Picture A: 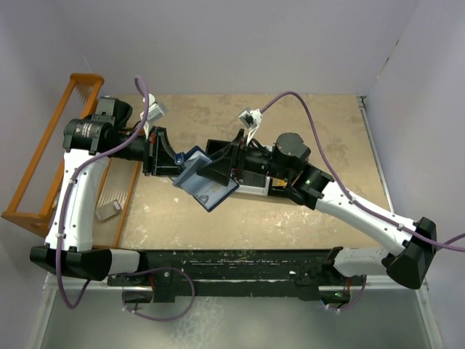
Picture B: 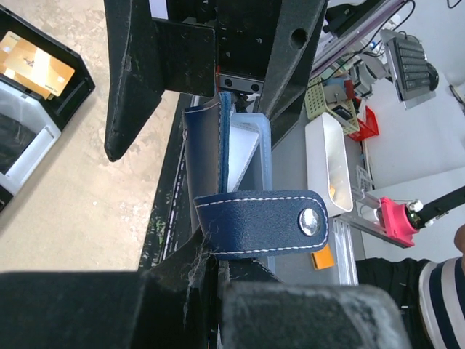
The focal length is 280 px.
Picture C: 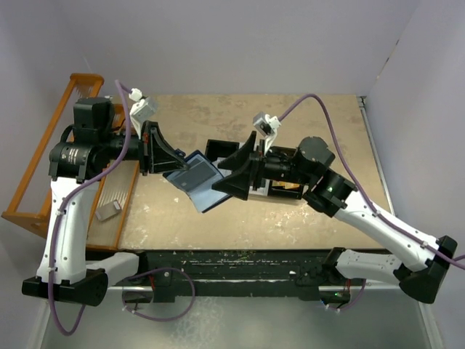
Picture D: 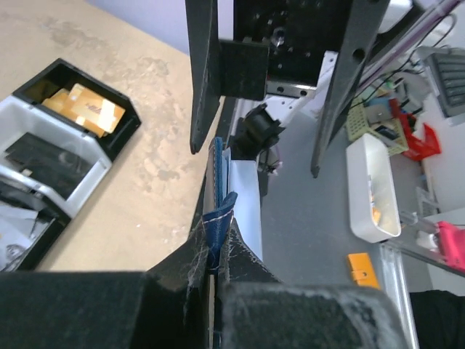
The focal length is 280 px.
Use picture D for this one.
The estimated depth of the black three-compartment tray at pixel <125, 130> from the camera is 556 millimeters.
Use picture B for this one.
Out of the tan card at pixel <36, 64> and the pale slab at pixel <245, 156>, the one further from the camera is the tan card.
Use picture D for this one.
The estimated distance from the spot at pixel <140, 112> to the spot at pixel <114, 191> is 208 millimeters.
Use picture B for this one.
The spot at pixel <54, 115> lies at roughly 434 millimeters from the camera.
